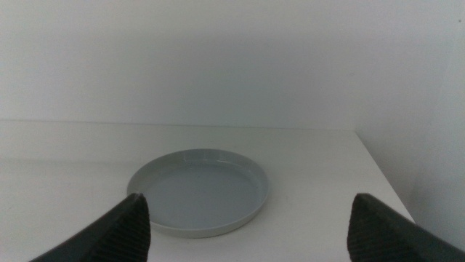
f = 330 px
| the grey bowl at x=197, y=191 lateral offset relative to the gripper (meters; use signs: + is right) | -0.053 |
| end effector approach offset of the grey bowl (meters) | 0.295 |
